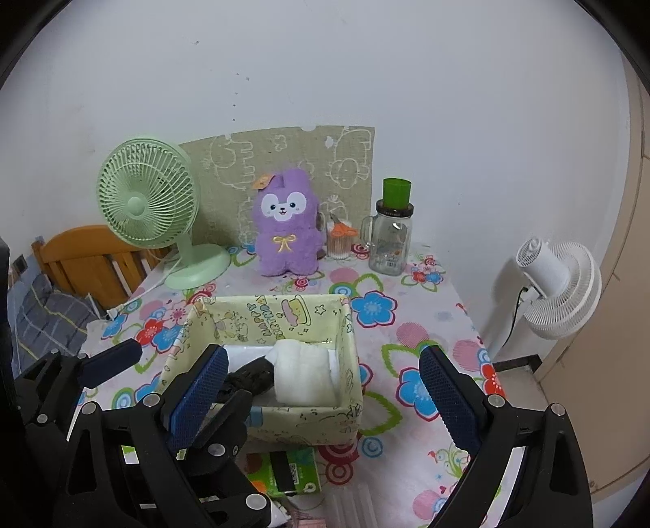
<question>The purple plush toy is fixed. To meet it, should the green packet go farther from the camera or closer to the camera? Reply with one of those two words.</question>
<answer>farther</answer>
<question>if the fingers only open to 0.3 m, is the purple plush toy narrow enough for them?</question>
<answer>yep</answer>
<question>Work out the camera-relative left/right, up/down and forward/back move that takes the pale yellow cartoon-print box at pixel (x=300, y=421) to the spot where the green packet at pixel (x=290, y=471) is. Answer in meters. Roughly is fine. Count right and up and forward as positive.</question>
<answer>[-0.01, -0.07, 0.01]</answer>
<question>Is the pale yellow cartoon-print box at pixel (x=300, y=421) farther from the camera than the folded white cloth at pixel (x=302, y=376)? Answer farther if so, closer if not.</question>
<answer>closer</answer>
<question>Down or up in the picture: which way must the purple plush toy go to end up at the folded white cloth at pixel (x=302, y=376)?</question>
<answer>down</answer>
